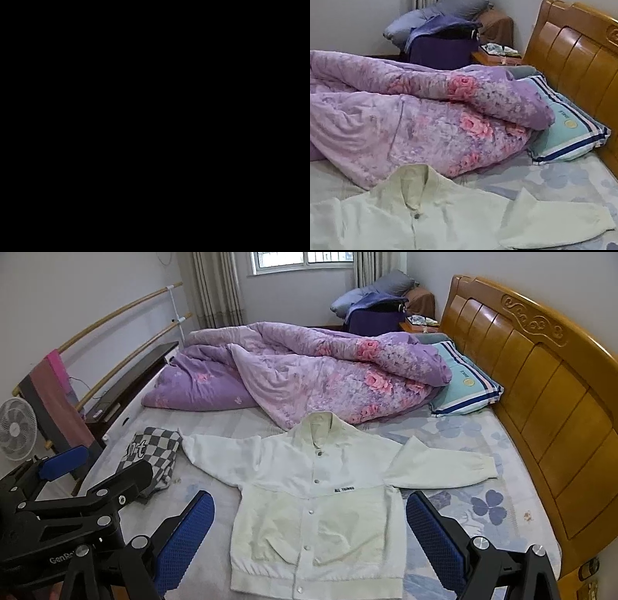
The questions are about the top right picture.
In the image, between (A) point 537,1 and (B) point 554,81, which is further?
(A) point 537,1

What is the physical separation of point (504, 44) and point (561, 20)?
36.19 inches

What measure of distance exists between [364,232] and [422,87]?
24.23 inches

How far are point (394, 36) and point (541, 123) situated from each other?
6.181ft

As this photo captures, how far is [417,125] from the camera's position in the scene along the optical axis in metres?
1.04

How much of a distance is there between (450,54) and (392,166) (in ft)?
5.20

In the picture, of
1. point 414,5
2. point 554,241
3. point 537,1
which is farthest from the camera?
point 414,5

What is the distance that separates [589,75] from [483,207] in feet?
3.05

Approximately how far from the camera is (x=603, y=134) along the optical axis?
1.24m

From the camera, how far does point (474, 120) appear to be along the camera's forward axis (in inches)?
41.94

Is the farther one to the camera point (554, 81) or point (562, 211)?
point (554, 81)

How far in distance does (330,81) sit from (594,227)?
1360 mm

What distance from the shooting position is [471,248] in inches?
30.26

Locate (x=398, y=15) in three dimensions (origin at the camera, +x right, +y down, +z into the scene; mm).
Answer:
(-680, -1284, 3164)

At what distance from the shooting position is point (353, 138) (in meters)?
0.97

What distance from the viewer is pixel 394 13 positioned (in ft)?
10.29

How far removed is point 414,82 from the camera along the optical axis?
117.6 centimetres

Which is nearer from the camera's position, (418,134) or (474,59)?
(418,134)

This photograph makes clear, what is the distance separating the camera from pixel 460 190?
0.96 m

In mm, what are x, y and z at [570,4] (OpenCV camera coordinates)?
(686, -756, 1622)

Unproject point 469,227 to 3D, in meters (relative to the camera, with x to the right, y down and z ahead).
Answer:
(0.025, 0.302, 0.841)

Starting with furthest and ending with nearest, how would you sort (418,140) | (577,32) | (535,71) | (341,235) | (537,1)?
(537,1)
(535,71)
(577,32)
(418,140)
(341,235)

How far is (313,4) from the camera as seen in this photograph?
280.0 centimetres
